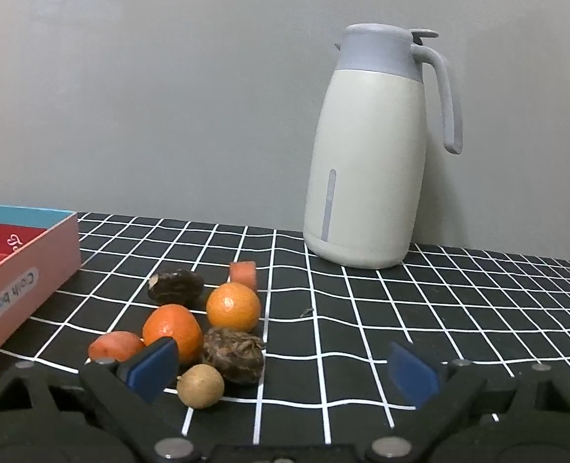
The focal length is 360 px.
Query: Please verify whether the lens is less than 10 cm from the round longan at (201,384). Reply YES or NO.
Result: NO.
Query: Please report the distance between the lens and the point at (472,351). Round it.
Result: 26 cm.
Query: Which is the far one, the point at (50,80) or the point at (510,387)?
Result: The point at (50,80).
Query: Can you tell if the point at (67,335) is closer to the camera than the point at (199,294)? Reply YES or NO.
Result: YES.
Query: please estimate depth for the point at (315,31)
Round it.
Result: 44 cm.
